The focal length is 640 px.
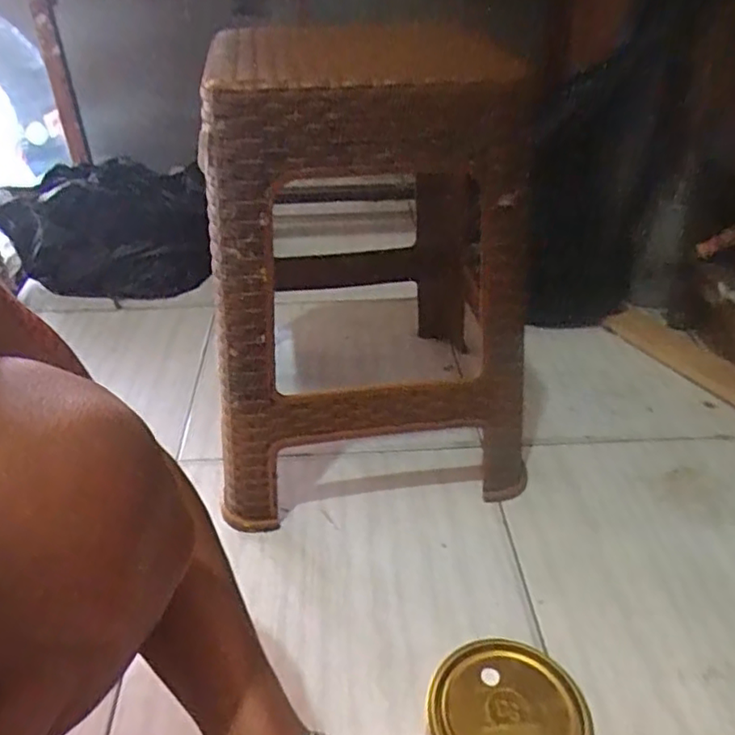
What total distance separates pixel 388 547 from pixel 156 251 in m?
0.678

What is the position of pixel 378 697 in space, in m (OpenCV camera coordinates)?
(0.010, 0.300, 0.583)

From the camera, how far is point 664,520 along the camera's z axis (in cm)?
75.4

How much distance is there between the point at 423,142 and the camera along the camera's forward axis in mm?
563

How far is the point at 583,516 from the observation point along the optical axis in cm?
75.1

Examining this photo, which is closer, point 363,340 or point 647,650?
point 647,650

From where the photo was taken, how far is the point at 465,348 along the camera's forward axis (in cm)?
96.8

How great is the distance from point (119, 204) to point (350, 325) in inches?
17.07

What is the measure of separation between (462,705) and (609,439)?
1.682 feet

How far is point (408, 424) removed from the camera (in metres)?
0.676

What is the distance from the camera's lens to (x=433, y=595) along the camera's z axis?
0.666 m

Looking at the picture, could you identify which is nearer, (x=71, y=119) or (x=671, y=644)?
(x=671, y=644)

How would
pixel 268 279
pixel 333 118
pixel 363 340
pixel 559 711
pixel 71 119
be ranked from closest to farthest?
pixel 559 711 → pixel 333 118 → pixel 268 279 → pixel 363 340 → pixel 71 119

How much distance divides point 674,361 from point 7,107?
1245 mm

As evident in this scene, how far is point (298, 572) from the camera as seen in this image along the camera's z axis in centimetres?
67.9

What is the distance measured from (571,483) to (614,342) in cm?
33.1

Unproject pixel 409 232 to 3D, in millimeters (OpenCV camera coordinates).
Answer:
(87, -284, 1346)

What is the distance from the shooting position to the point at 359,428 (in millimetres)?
673

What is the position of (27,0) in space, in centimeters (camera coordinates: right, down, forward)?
(-62.4, -67.5, 118.0)

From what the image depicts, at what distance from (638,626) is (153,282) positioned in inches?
35.35

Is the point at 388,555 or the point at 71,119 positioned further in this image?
the point at 71,119

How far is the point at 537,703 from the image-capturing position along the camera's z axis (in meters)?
0.427

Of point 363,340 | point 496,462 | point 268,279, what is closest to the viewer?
point 268,279
